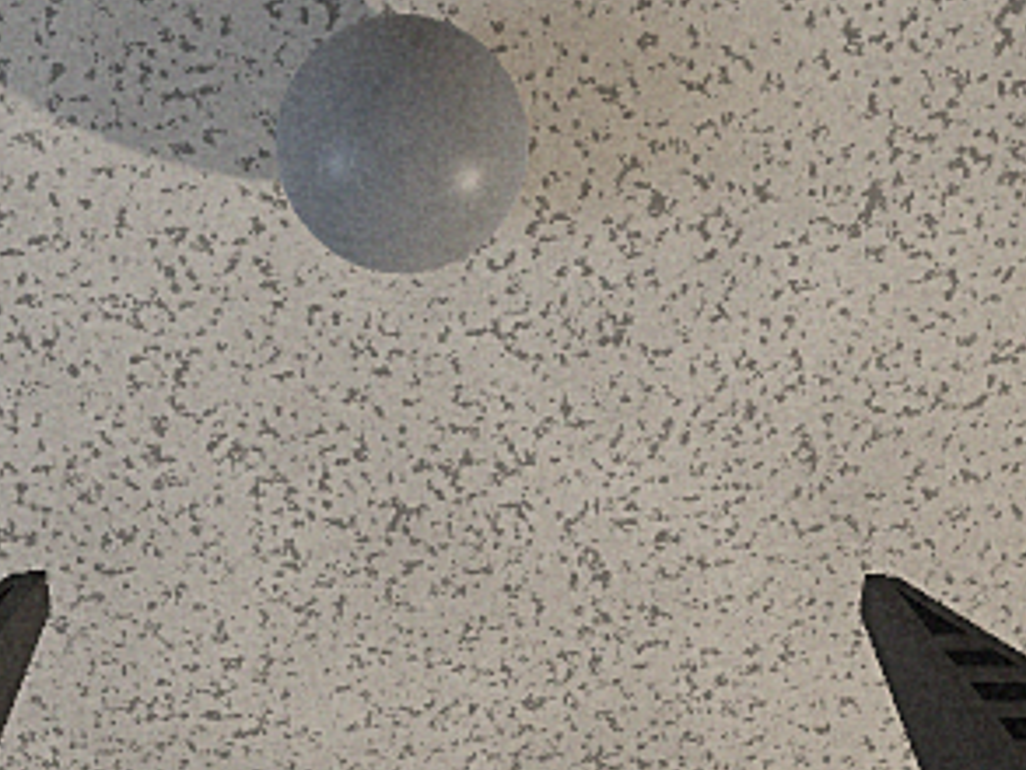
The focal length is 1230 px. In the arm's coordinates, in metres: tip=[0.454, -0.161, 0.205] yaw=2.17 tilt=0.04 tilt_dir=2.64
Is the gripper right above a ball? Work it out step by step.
Ball: pixel (400, 145)
Going straight down, the gripper lands at: (436, 259)
Offset right in the image ~ -0.006 m
Offset up in the image ~ 0.032 m
Image right, in the arm's axes = (cos(yaw), sin(yaw)) = (cos(2.17), sin(2.17)) = (-0.564, 0.826)
Image up, in the arm's axes = (-sin(yaw), cos(yaw)) = (-0.826, -0.564)
Move = offset right * image right + offset up * image up = -0.006 * (-0.564, 0.826) + 0.032 * (-0.826, -0.564) = (-0.023, -0.023) m
Goal = tip + move = (0.454, -0.161) + (-0.023, -0.023) = (0.431, -0.184) m
Distance to move = sqrt((-0.023)**2 + (-0.023)**2) = 0.033 m
Lined up (within 0.02 m)? 0.033 >= 0.02, so no
